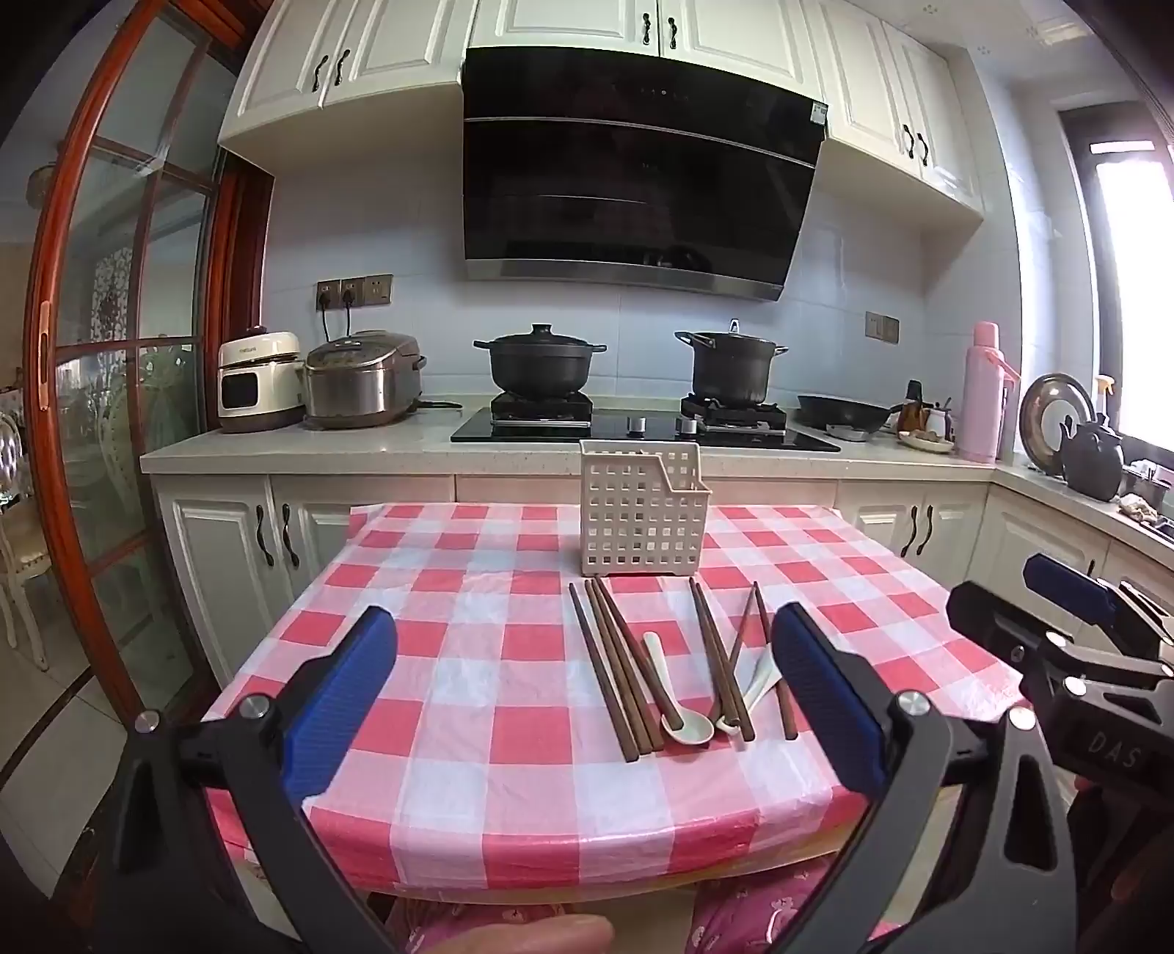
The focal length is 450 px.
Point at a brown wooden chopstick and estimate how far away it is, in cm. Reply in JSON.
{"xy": [625, 740], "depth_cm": 27.8}
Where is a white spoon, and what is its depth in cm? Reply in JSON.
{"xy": [698, 730], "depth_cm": 28.4}
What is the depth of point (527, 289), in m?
1.215
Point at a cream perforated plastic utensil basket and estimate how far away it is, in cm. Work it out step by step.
Position in the image: (642, 492)
Edge pixels: (580, 507), (707, 506)
Span in pixels = √((707 - 580)² + (507 - 506)²) = 127 px
Actual span ≈ 14.5 cm
Depth = focal length · actual span / span in pixels = 450 · 14.5 / 127 = 51.4 cm
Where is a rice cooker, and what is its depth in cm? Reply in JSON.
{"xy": [258, 395], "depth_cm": 86.1}
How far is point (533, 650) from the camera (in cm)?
38.4
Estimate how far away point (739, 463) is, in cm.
77.1
